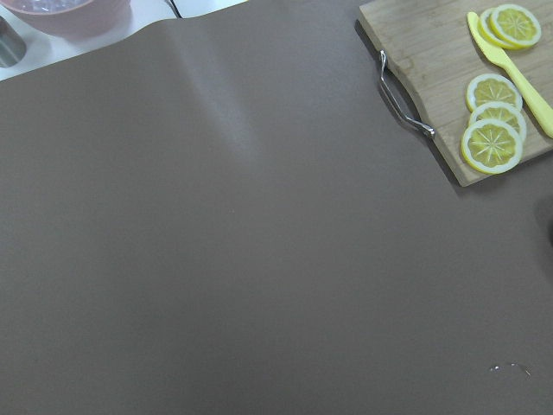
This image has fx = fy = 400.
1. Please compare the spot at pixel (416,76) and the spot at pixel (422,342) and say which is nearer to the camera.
The spot at pixel (422,342)
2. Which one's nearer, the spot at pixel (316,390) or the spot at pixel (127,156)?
The spot at pixel (316,390)
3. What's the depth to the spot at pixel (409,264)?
390 millimeters
